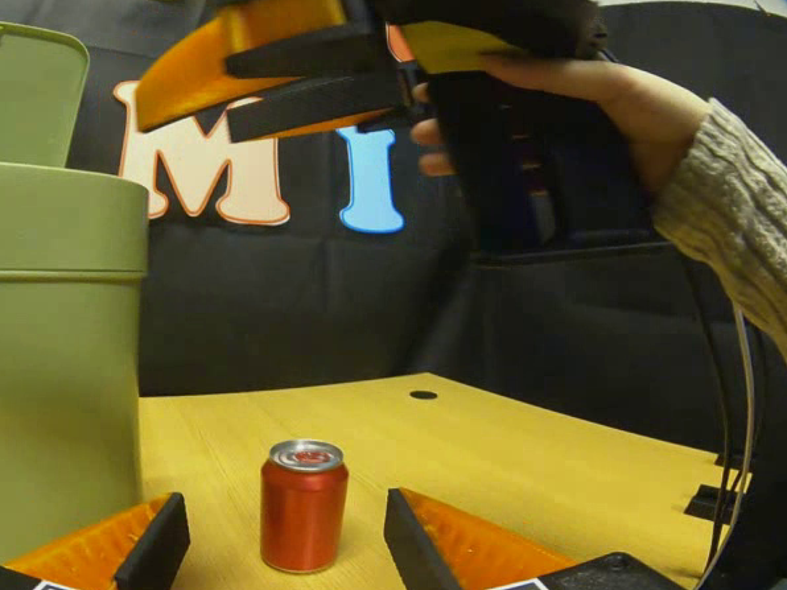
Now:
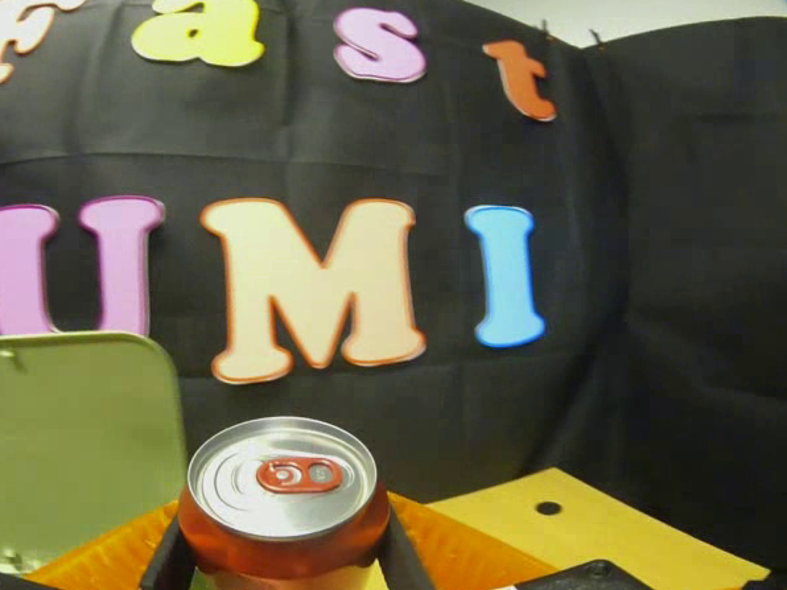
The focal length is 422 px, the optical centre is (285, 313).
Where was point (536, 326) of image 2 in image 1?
[396, 221]
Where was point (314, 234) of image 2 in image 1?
[201, 113]
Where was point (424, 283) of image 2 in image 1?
[293, 166]
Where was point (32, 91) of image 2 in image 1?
[4, 1]
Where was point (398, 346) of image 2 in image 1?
[265, 211]
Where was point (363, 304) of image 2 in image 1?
[237, 171]
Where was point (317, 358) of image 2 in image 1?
[192, 207]
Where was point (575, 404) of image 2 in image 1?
[444, 306]
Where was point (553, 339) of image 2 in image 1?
[412, 236]
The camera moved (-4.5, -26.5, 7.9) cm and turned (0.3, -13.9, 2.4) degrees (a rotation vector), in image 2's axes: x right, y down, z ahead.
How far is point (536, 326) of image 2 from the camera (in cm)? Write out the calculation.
Match in image 1: (396, 221)
Lens distortion: too large to triangulate
Estimated depth ≈ 71.7 cm
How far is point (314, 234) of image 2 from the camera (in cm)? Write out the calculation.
Match in image 1: (201, 113)
Lens distortion: too large to triangulate
Estimated depth ≈ 61.2 cm
